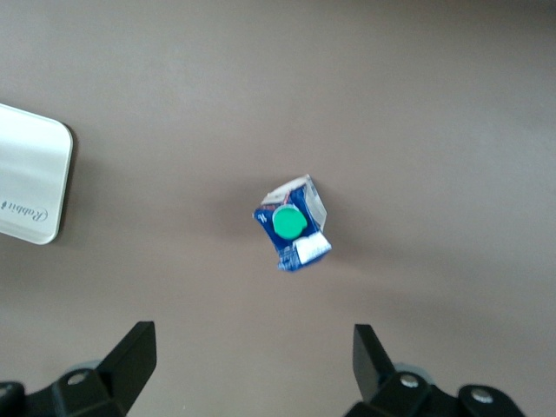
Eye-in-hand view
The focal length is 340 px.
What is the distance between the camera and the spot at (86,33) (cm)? Roughly 52.8 centimeters
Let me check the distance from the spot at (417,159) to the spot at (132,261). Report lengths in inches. Roughly 19.7 inches
